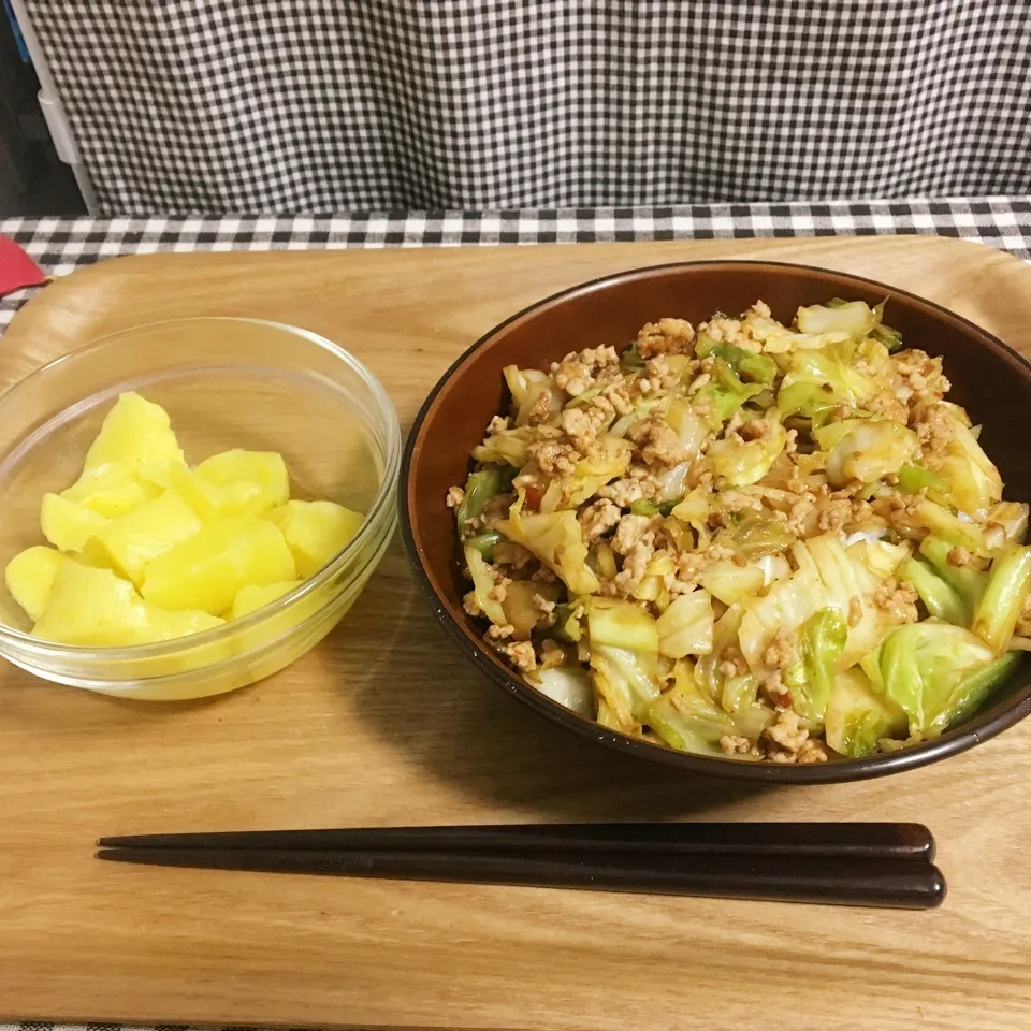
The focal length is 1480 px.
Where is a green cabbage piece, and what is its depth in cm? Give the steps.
Position in the image: (824, 592)
Opposite edges: (740, 637), (908, 555)
Size in the image = √((908 − 740)² + (637 − 555)²) = 187 px
Actual size ≈ 4.9 cm
Depth = focal length × actual size / size in the image = 1480 × 4.9 / 187 = 38.8 cm
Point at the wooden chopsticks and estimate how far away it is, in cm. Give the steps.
Position in the image: (586, 855)
Opposite edges: (97, 842), (941, 874)
Size in the image = √((941 − 97)² + (874 − 842)²) = 845 px
Actual size ≈ 21.9 cm
Depth = focal length × actual size / size in the image = 1480 × 21.9 / 845 = 38.4 cm
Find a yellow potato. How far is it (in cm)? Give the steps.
Position in the image: (107, 612)
Opposite edges: (47, 601), (219, 625)
Size in the image = √((219 − 47)² + (625 − 601)²) = 174 px
Actual size ≈ 4.8 cm
Depth = focal length × actual size / size in the image = 1480 × 4.8 / 174 = 40.8 cm
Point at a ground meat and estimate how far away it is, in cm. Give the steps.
Position in the image: (792, 741)
Opposite edges: (769, 726), (825, 761)
Size in the image = √((825 − 769)² + (761 − 726)²) = 66 px
Actual size ≈ 1.7 cm
Depth = focal length × actual size / size in the image = 1480 × 1.7 / 66 = 38.1 cm
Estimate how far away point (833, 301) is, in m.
0.46
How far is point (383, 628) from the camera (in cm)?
44.6
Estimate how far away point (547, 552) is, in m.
0.41
